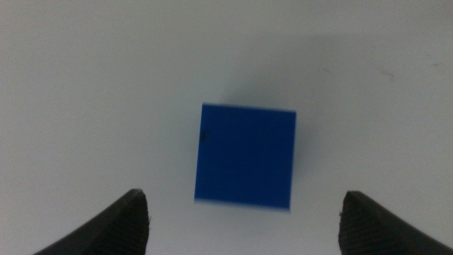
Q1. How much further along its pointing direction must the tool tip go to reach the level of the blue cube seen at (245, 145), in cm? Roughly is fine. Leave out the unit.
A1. 5

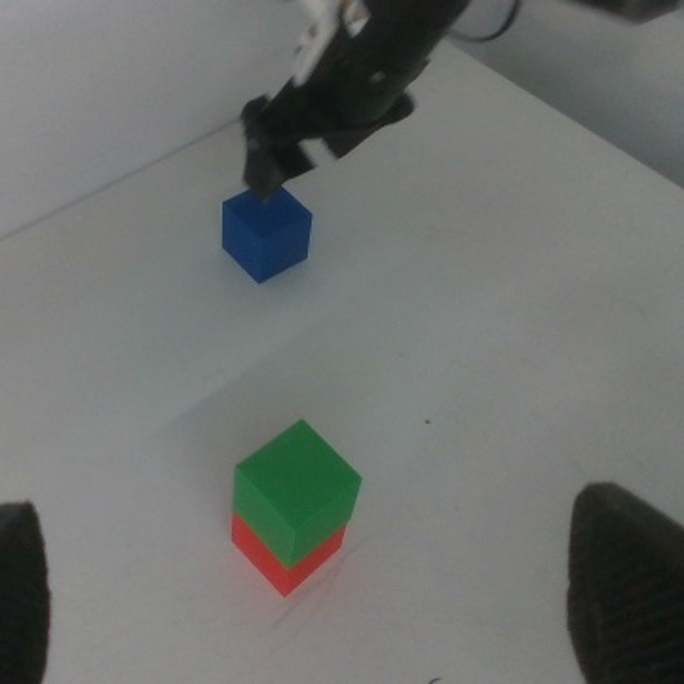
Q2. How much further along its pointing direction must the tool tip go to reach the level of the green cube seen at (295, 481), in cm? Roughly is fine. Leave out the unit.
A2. 32

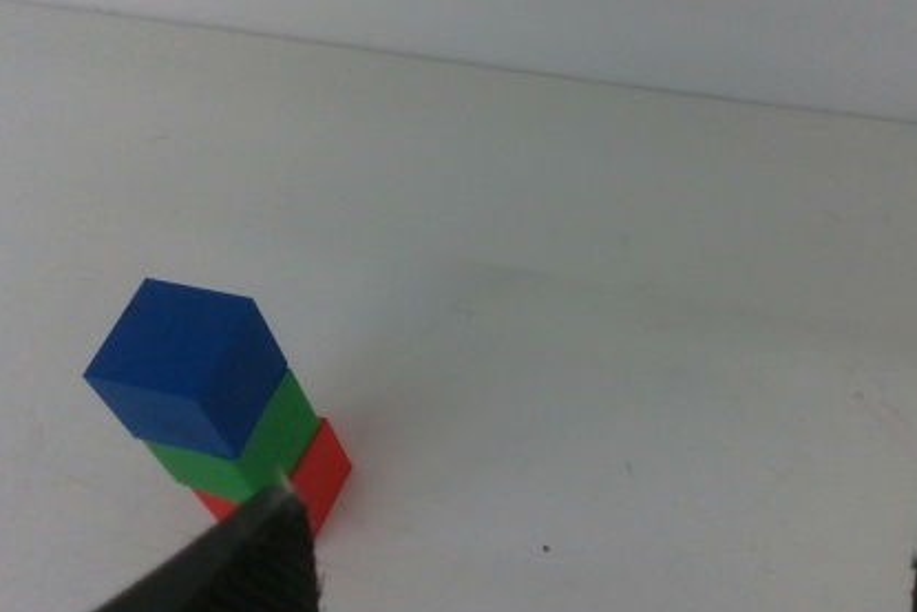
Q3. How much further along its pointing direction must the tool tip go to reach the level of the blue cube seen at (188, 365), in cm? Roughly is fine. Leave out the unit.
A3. 25

